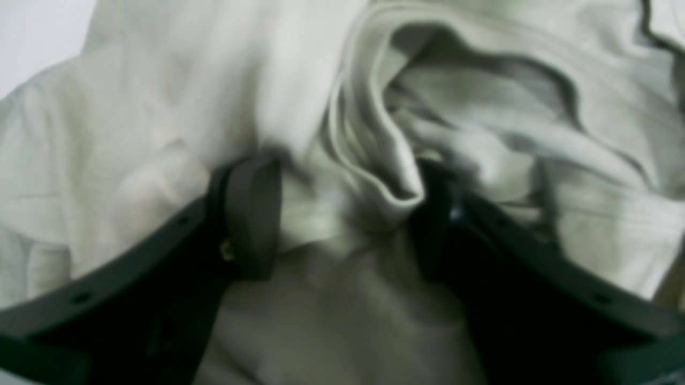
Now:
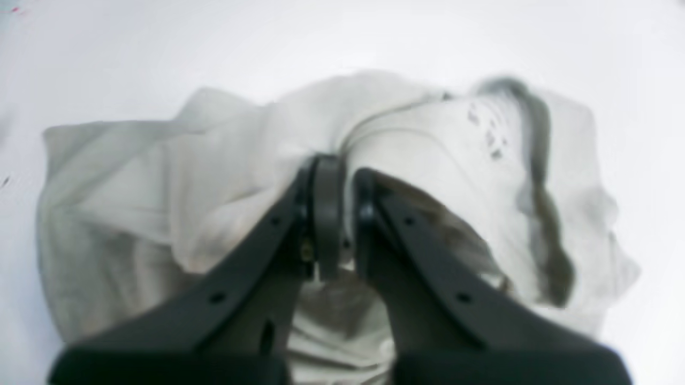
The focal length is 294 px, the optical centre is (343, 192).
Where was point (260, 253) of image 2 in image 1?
on the gripper
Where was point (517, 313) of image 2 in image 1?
on the gripper
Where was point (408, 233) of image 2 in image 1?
on the gripper
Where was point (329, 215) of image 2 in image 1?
moved
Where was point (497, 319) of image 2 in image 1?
on the gripper
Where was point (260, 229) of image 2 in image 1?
on the gripper
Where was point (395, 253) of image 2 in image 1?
on the gripper
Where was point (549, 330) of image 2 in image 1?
on the gripper
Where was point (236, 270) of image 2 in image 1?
on the gripper
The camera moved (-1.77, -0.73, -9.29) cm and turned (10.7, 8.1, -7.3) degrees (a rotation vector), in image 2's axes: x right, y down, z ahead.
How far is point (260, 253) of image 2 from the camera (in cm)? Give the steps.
Same point in image 1: it moves with the camera, so can't triangulate
Depth: about 7.1 cm
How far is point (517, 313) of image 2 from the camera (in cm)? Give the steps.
Same point in image 1: it moves with the camera, so can't triangulate
Depth: about 5.3 cm
